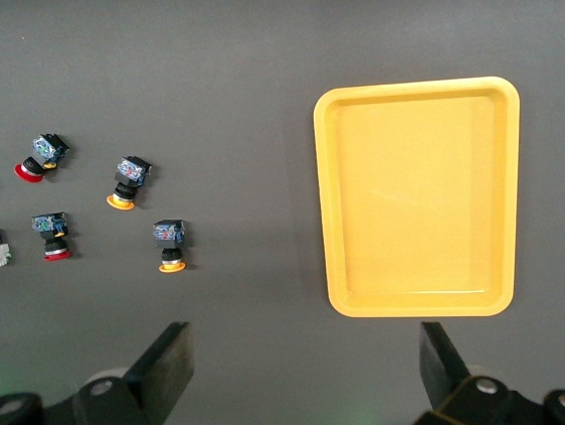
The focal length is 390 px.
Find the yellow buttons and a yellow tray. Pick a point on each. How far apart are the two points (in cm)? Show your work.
Yellow buttons: at (129, 182), depth: about 58.9 cm
Yellow tray: at (417, 198), depth: about 56.1 cm
Offset across the image: about 43.2 cm
Depth offset = 58.9 - 56.1 = 2.8 cm
Total distance = sqrt(offset across the image^2 + depth offset^2) = sqrt(43.2^2 + 2.8^2) = 43.3 cm
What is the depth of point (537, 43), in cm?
49.8
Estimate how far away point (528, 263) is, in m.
0.564
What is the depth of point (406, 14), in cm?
51.0
